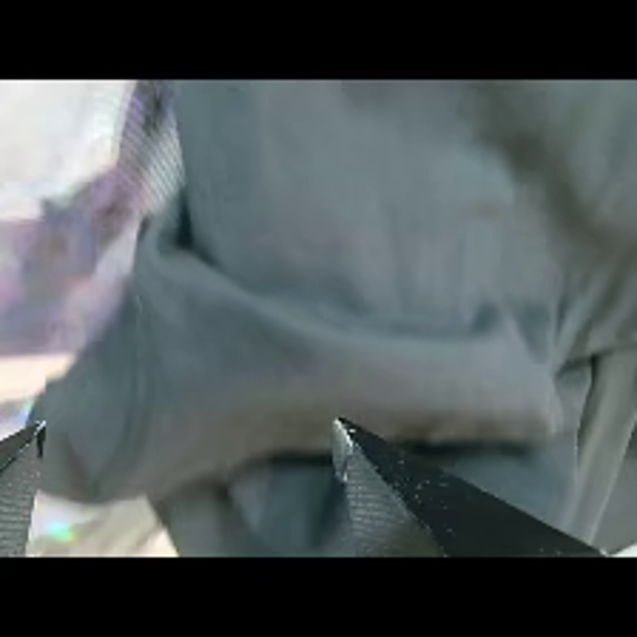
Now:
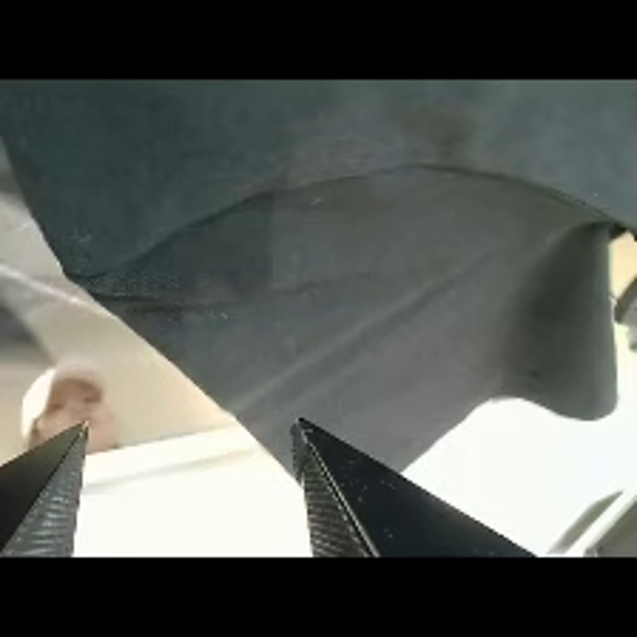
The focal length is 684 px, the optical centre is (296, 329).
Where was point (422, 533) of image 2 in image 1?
on the gripper
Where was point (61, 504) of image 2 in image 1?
on the gripper
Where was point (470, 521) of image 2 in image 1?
on the gripper
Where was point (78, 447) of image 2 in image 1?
on the gripper
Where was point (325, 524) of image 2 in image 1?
on the gripper
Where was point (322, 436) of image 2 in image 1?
on the gripper
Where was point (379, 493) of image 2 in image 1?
on the gripper
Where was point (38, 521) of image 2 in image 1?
on the gripper
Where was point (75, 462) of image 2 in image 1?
on the gripper
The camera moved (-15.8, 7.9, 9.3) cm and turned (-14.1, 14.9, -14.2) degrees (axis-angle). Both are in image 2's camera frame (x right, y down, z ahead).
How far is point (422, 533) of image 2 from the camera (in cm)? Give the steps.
Match in image 1: it moves with the camera, so can't triangulate
Estimated depth ≈ 10.6 cm
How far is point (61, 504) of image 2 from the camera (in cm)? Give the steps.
Match in image 1: it moves with the camera, so can't triangulate
Estimated depth ≈ 13.8 cm
